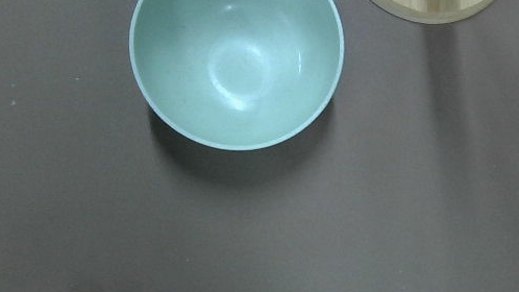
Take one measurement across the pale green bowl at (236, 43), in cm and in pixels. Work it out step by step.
Actual span ≈ 13.3 cm
Opposite edges: (129, 45), (343, 45)
Span in pixels = 343 − 129 = 214 px
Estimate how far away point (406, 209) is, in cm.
36.8
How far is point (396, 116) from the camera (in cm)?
37.0
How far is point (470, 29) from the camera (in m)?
0.379
